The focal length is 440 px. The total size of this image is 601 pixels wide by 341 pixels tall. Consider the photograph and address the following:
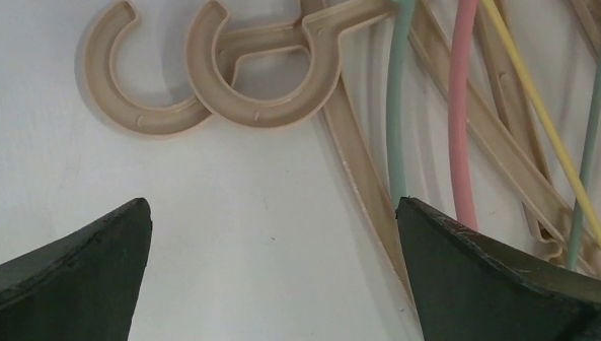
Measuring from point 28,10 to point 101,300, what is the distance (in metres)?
0.189

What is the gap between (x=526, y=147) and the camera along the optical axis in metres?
0.243

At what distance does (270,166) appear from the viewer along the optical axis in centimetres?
22.8

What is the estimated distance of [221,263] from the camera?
223 millimetres

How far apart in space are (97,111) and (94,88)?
0.012 meters

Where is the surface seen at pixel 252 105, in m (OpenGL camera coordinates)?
(-0.025, 0.034, -0.224)

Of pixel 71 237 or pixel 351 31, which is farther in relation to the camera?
pixel 351 31

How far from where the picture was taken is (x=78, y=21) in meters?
0.222

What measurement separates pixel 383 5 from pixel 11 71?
0.199m

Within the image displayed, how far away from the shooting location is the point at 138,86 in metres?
0.223

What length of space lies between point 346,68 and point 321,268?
0.106 meters

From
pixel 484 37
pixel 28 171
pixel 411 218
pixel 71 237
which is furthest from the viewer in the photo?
pixel 484 37

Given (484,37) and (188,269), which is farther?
(484,37)

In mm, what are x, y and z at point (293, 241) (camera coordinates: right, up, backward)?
(-4, -36, -228)

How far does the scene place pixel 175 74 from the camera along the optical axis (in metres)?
0.226

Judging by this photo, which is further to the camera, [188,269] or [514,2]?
[514,2]

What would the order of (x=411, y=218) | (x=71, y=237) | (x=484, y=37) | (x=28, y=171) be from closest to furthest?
(x=71, y=237) → (x=411, y=218) → (x=28, y=171) → (x=484, y=37)

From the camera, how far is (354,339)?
22.8cm

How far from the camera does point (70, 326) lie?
0.294ft

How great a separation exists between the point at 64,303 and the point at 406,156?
186 millimetres

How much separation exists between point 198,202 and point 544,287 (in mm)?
175

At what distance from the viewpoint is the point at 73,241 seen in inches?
4.01

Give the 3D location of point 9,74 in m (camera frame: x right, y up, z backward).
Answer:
(-0.152, 0.050, -0.216)
